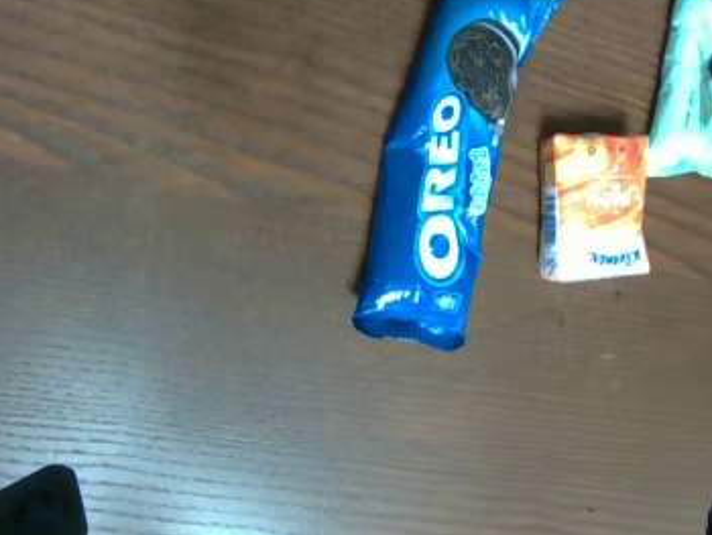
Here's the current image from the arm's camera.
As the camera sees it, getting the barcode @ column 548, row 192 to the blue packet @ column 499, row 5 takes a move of 0.029 m to the left, 0.085 m up and 0.027 m back.
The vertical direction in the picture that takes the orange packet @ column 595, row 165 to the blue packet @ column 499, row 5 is up.
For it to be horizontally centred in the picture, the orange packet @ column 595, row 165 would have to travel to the left.
